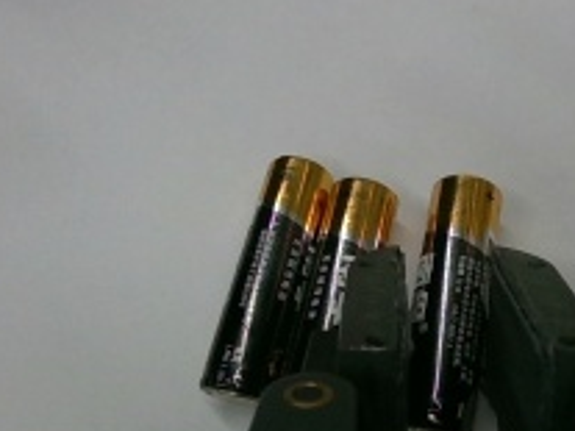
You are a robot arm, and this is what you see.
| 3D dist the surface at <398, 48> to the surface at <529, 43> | 1.3 inches |
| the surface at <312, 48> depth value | 6.3 inches |
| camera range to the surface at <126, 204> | 6.0 inches |
